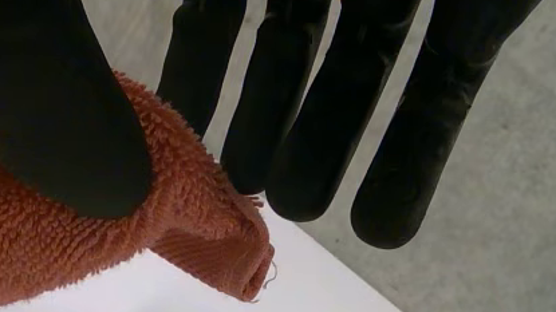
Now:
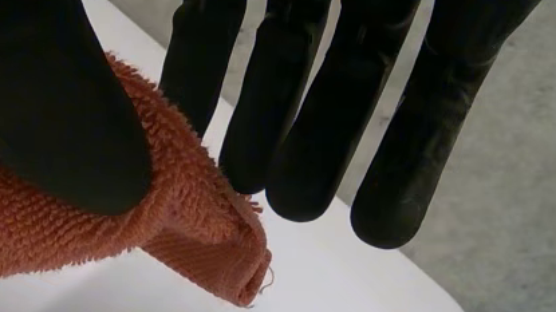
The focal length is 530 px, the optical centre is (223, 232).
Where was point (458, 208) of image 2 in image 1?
[464, 277]
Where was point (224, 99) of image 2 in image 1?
hidden
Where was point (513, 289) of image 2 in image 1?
out of view
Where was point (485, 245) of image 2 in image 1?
out of view
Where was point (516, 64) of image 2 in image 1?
[511, 145]
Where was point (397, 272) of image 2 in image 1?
out of view
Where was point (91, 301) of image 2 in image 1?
out of view
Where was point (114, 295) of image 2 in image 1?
out of view
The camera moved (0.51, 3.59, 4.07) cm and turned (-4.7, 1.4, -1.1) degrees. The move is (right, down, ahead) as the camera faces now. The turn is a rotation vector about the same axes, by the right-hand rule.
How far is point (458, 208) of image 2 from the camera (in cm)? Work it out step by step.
Match in image 1: (464, 277)
Lens distortion: small
With the camera's turn undone = (464, 277) rotated by (4.7, -1.4, 1.1) degrees = (447, 238)
Disparity in y = 238 - 208 = 30 px
Pixels from centre = 238 - 232 = 6 px
Depth = (focal length * move down - pixels from centre * move ahead) / disparity = (530 * 3.59 - 6 * 4.07) / 30 = (1902.7 - 24.42) / 30 = 1878.28 / 30 = 62.6 cm
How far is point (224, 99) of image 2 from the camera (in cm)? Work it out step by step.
Match in image 1: hidden, so can't triangulate
Depth ≈ 66.0 cm
